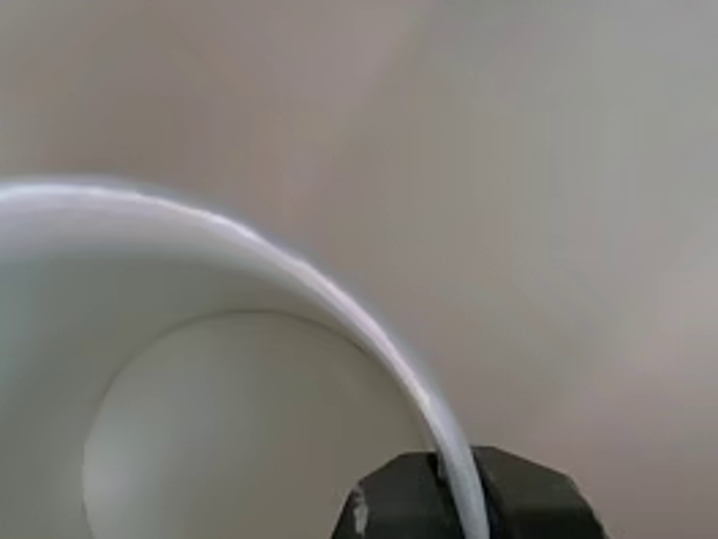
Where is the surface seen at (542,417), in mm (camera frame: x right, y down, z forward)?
(30, 25, 175)

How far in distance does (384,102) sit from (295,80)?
0.017 metres

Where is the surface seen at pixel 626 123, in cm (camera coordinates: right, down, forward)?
(4.3, -2.3, 17.8)

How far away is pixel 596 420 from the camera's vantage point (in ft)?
0.569

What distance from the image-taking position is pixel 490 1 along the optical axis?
0.611ft

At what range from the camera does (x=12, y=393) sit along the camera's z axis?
0.130m

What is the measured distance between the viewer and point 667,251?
17.4cm

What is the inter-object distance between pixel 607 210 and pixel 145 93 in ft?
0.279

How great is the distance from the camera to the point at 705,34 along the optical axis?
0.177 m

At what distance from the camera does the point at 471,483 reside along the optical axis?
7.6cm

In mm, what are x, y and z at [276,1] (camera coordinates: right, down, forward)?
(-15, -46, 195)

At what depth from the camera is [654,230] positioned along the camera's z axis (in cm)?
17.5

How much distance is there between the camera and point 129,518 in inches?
6.04

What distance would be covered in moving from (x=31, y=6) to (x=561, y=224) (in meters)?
0.107

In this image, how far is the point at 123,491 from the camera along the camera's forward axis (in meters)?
0.154

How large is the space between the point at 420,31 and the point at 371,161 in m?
0.024

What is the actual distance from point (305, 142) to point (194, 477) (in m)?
0.065
